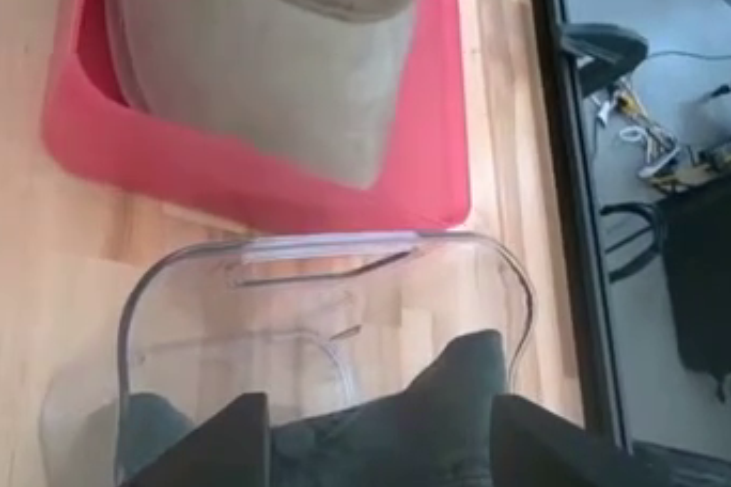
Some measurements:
How far in front of the end effector tip, along its axis, is the hat located at column 257, row 1?

About 18.9 cm

how much to nudge the hand left or right for the hat located at column 257, row 1

3.6 cm to the left

I'm the arm. In my wrist camera, how far is the hat located at column 257, row 1 above or below where I'm pointing?

7.2 cm up

